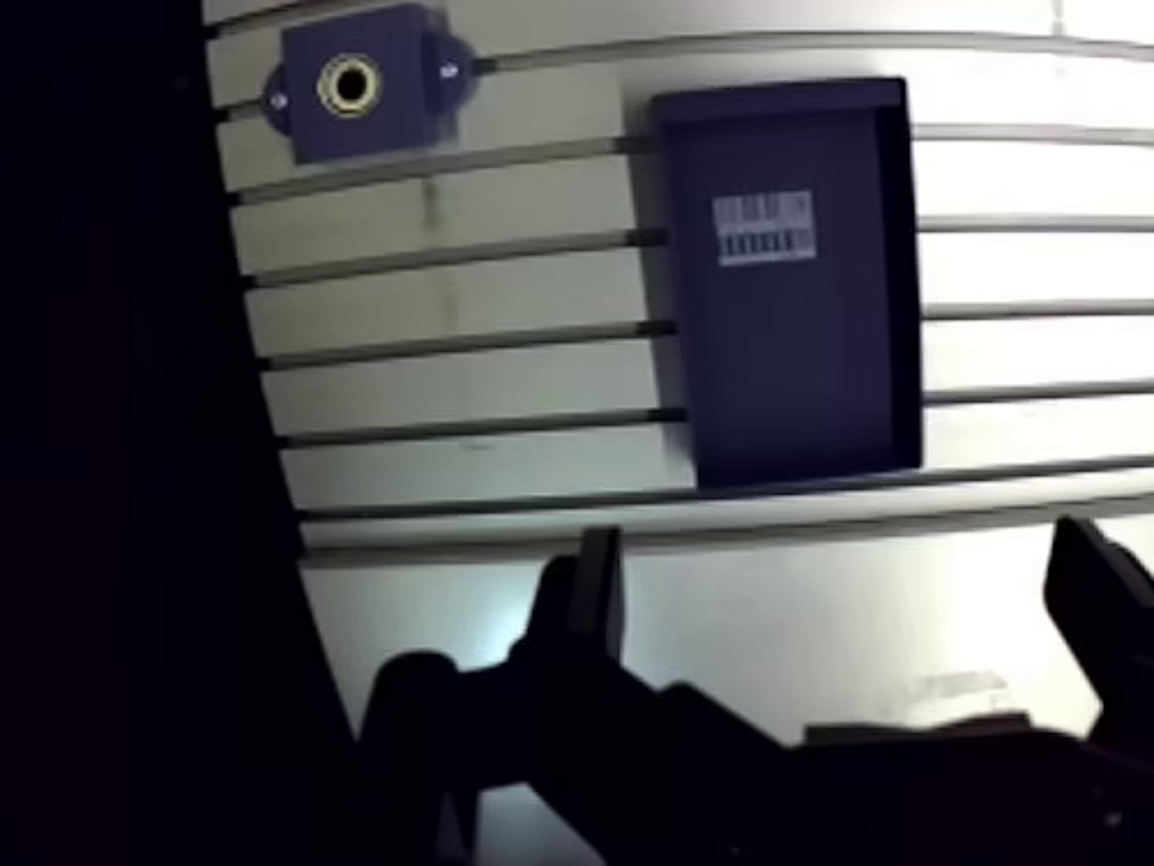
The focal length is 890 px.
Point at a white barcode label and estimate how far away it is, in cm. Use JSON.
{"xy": [763, 226], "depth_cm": 44.7}
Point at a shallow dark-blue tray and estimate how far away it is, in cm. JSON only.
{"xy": [795, 346], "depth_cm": 47.1}
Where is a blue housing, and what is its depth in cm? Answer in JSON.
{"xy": [358, 86], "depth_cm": 40.3}
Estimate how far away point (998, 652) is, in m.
0.54
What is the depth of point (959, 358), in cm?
48.0
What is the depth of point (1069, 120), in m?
0.43
